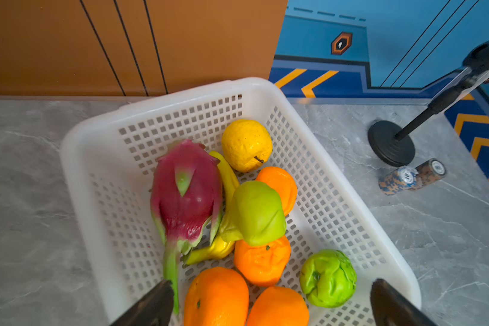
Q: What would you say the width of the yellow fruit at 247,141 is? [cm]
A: 7.2
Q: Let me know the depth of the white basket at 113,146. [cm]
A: 24.1
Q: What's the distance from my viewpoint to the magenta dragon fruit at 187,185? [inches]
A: 8.7
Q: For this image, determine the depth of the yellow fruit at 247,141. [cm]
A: 28.1
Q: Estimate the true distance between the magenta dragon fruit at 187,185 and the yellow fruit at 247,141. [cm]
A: 10.0
